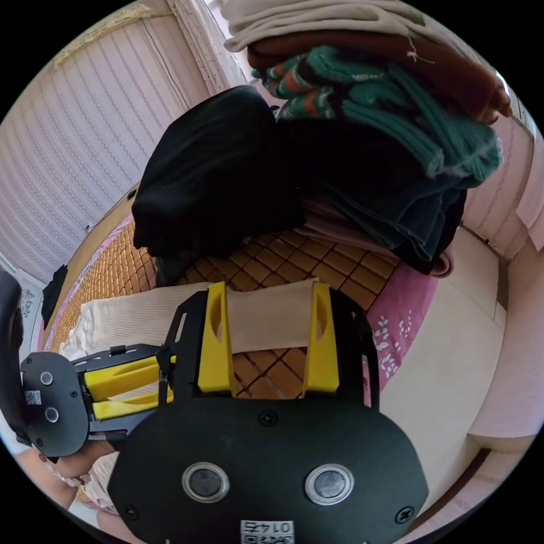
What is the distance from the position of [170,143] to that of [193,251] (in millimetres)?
217

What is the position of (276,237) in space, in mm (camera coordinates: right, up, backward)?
(6, 52, -255)

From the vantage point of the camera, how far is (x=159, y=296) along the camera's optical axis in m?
0.250

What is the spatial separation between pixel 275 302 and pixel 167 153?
310 mm

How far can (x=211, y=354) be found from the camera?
0.067m

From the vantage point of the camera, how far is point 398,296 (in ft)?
0.547

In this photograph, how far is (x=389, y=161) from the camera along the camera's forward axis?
10.0 centimetres

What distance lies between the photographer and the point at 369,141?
0.323 feet

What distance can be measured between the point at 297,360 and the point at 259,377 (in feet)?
0.143

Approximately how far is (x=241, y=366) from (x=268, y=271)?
12.1 centimetres

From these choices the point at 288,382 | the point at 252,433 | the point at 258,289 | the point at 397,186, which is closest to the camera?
the point at 252,433

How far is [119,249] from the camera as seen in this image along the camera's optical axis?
44.5 cm

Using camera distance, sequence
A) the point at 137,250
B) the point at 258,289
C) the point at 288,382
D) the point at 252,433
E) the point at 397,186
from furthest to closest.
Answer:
the point at 137,250, the point at 258,289, the point at 288,382, the point at 397,186, the point at 252,433

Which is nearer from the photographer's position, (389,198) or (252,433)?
(252,433)

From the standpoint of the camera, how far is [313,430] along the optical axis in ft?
0.121

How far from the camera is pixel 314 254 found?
22.0 cm

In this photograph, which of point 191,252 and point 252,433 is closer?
point 252,433

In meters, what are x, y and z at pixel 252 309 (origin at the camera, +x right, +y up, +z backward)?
(-0.023, -0.043, -0.196)

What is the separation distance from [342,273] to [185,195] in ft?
0.674

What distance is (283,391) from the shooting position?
0.144 metres

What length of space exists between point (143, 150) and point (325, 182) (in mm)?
1788

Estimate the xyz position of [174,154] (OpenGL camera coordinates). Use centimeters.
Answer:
(-15.7, 19.3, -21.9)

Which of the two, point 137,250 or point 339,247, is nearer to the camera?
point 339,247
